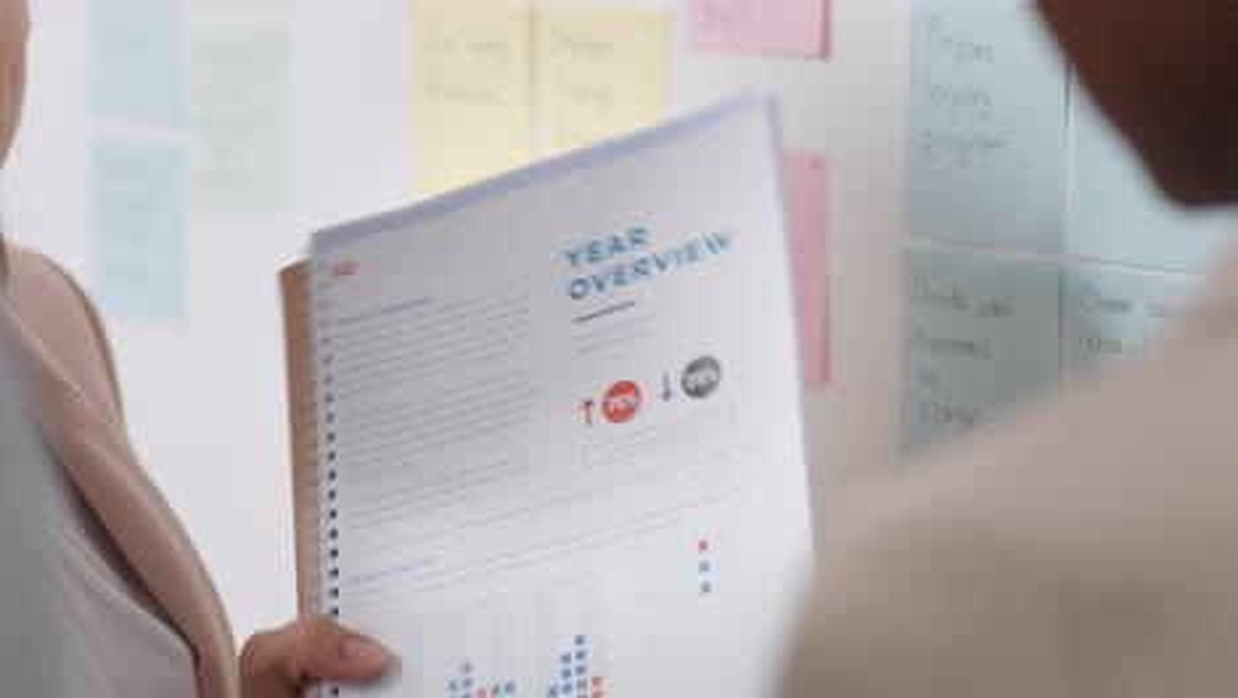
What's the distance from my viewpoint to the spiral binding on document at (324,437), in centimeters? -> 121.9 cm.
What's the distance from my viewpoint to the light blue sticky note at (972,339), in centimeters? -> 136.2 cm.
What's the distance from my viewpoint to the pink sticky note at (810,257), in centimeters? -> 143.0 cm.
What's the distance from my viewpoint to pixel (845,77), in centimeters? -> 141.3 cm.
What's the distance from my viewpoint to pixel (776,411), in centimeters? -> 114.3 cm.
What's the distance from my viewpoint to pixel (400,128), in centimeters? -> 162.5 cm.
